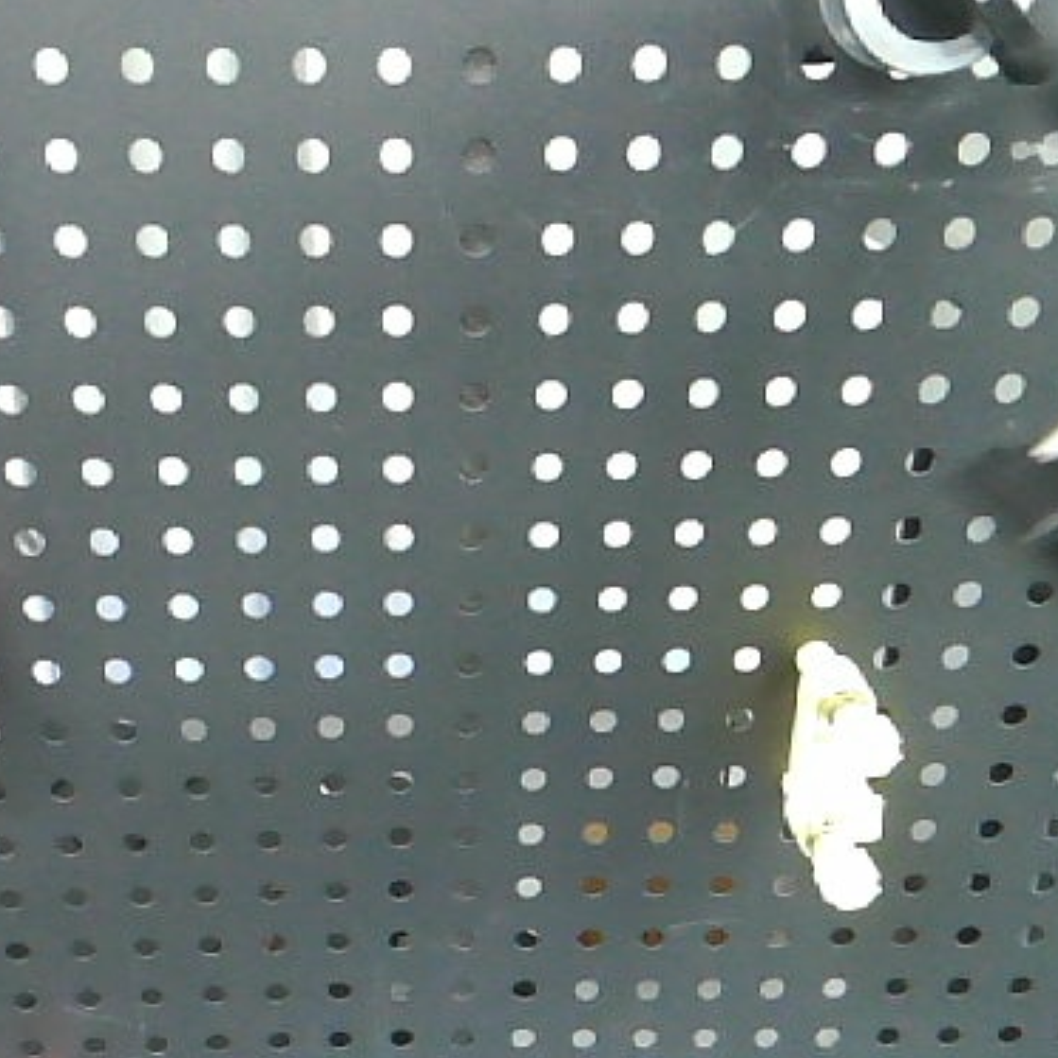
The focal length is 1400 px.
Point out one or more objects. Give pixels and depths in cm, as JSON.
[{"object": "black perforated pegboard panel", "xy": [146, 685], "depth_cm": 31.6}]
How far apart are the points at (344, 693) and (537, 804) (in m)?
0.055
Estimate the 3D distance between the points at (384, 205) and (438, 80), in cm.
2.5
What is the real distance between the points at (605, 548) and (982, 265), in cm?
9.4
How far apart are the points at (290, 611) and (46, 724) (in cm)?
6.3
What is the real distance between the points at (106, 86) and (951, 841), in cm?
25.6
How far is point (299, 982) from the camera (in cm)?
35.6
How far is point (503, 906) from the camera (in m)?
0.346
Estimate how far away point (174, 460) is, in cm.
29.1
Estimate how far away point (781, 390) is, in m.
0.288
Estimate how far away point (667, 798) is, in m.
0.332
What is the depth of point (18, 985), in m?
0.353
